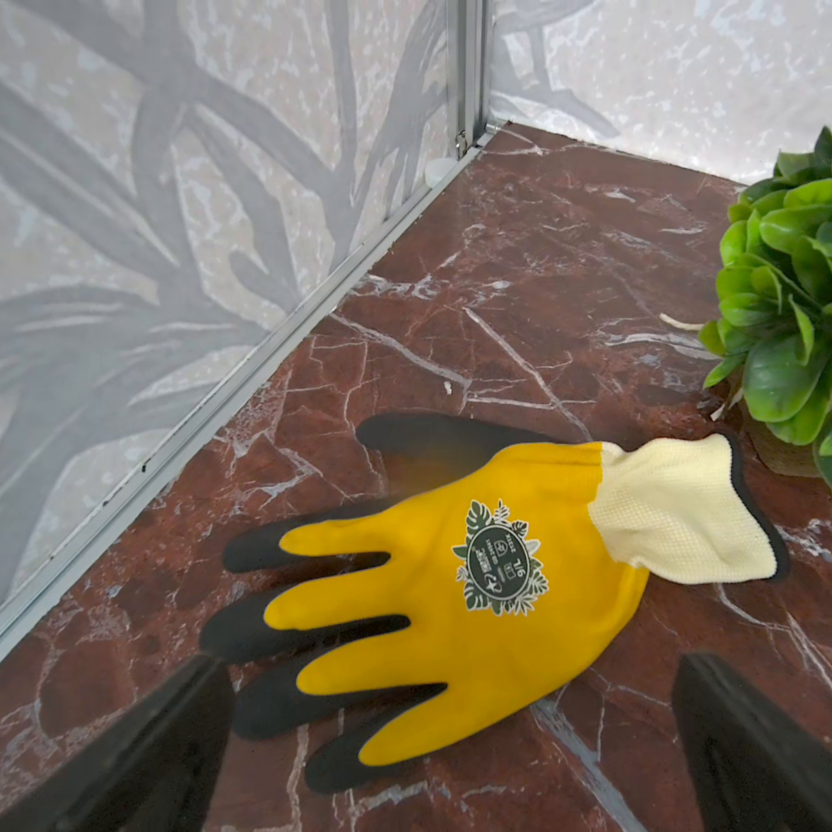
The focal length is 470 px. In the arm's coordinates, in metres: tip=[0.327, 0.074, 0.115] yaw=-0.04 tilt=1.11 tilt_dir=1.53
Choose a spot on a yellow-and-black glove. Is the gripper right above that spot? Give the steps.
Yellow-and-black glove: pixel (525, 550)
Going straight down, the gripper lands at: (452, 723)
Offset right in the picture ≈ 0.032 m
Offset up in the picture ≈ 0.059 m
Picture right, in the arm's axes = (cos(yaw), sin(yaw)) = (cos(-0.04), sin(-0.04)) = (0.999, -0.040)
Picture up, in the arm's axes = (-sin(yaw), cos(yaw)) = (0.040, 0.999)
Move = offset right × picture right + offset up × picture up = 0.032 × (0.999, -0.040) + 0.059 × (0.040, 0.999) = (0.034, 0.058) m
Target = tip + move = (0.327, 0.074) + (0.034, 0.058) = (0.361, 0.132) m
Length of the move = √(0.034² + 0.058²) = 0.067 m
Lined up (within 0.02 m)? 0.067 ≥ 0.02, so no
